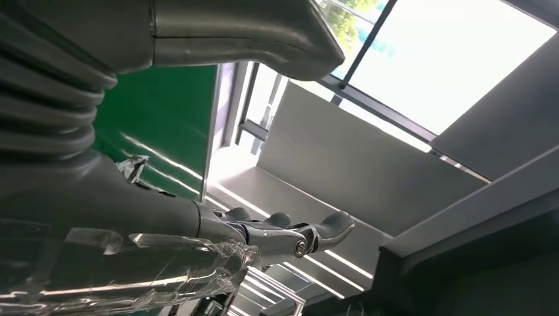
Roughly how much farther back than point (405, 126) is point (269, 207)? Answer in a sentence. The offset in depth of point (269, 207) relative to point (405, 126) is 0.89 m.
Give me the range from the camera to point (360, 227). Tell me briefly. In camera coordinates, point (360, 227) has a depth of 4.20 m.
How far is point (360, 227) located from point (405, 126)? Tell me briefly. Going straight from point (360, 227) to point (405, 126) covers 1.79 m.
